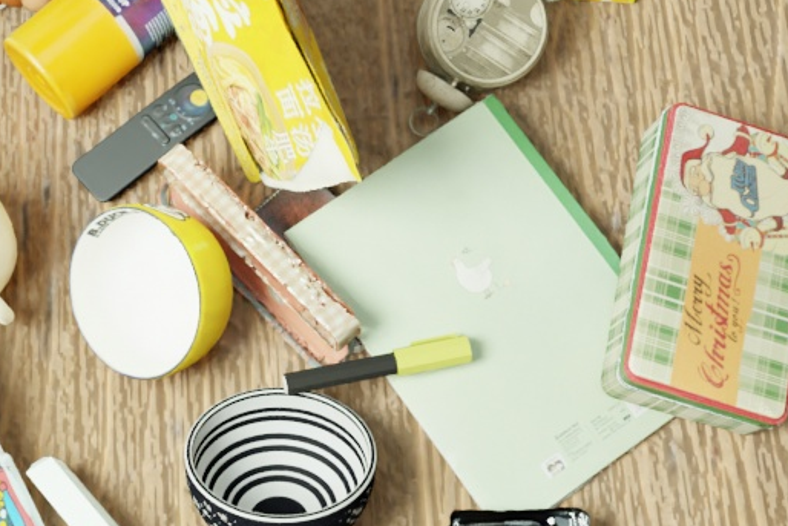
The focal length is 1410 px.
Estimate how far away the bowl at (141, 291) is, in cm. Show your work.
Edge pixels: (147, 204), (147, 379)
Physical span ~ 11.8 cm
Span in the image = 379 - 204 = 175 px
Depth = focal length * physical span / span in the image = 1410 * 11.8 / 175 = 95.1 cm
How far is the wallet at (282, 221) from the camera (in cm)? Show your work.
Edge pixels: (268, 194), (363, 349)
Physical span ~ 12.6 cm
Span in the image = sqrt((363 - 268)**2 + (349 - 194)**2) = 182 px
Depth = focal length * physical span / span in the image = 1410 * 12.6 / 182 = 97.6 cm
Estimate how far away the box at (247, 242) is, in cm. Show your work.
Edge pixels: (163, 156), (348, 353)
Physical span ~ 18.4 cm
Span in the image = sqrt((348 - 163)**2 + (353 - 156)**2) = 270 px
Depth = focal length * physical span / span in the image = 1410 * 18.4 / 270 = 96.1 cm
